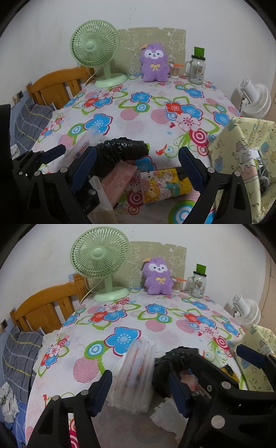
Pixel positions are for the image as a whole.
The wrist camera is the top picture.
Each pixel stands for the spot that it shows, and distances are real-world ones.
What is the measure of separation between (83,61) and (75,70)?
27.8 centimetres

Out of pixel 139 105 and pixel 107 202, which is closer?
pixel 107 202

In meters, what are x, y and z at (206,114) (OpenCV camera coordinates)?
(0.206, -0.011, 0.268)

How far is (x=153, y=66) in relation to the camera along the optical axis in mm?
434

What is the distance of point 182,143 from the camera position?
8.04 inches

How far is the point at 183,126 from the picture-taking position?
9.59 inches

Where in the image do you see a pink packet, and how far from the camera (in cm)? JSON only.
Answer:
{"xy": [119, 179], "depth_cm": 14.9}

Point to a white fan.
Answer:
[255, 98]

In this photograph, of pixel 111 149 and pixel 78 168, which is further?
pixel 111 149

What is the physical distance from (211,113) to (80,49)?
1.713ft

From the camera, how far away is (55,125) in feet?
0.925

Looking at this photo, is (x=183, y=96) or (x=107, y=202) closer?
(x=107, y=202)

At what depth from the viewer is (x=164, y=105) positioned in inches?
12.39

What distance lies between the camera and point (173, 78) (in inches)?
19.78

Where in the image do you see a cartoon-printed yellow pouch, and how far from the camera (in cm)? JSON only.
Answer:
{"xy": [164, 184], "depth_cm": 12.6}

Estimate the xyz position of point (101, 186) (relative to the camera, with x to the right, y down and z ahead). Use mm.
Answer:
(-54, 102, 129)

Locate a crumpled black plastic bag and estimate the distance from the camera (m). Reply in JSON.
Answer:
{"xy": [120, 151], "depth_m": 0.164}

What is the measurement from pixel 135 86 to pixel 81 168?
1.348 ft

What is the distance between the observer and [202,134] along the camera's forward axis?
0.706ft

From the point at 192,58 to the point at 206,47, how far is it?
192 millimetres

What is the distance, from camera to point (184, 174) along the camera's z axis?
0.437 feet
